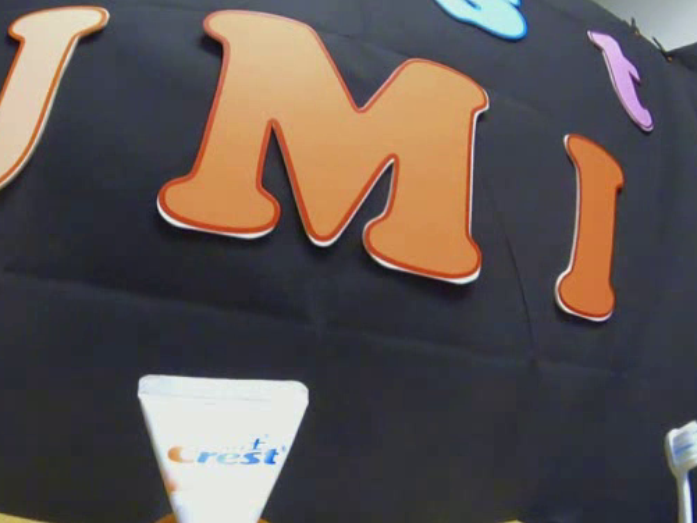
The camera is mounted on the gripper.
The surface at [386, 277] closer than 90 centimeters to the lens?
Yes.
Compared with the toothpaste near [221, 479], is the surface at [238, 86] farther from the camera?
Yes.
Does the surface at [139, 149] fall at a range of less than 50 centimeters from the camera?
Yes.
